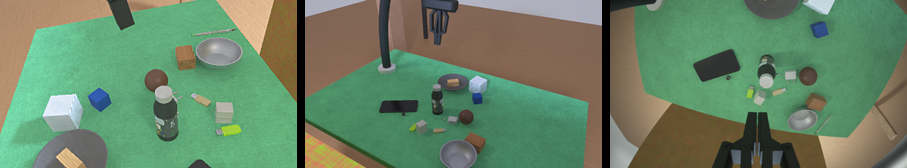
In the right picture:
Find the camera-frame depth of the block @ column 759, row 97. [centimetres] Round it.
42 centimetres
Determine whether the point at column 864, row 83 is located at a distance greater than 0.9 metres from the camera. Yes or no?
no
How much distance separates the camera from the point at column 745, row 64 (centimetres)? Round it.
41 centimetres
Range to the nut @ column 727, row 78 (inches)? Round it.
17 inches
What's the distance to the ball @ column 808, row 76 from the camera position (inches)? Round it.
14 inches
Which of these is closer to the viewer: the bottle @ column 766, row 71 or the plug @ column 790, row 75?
the bottle
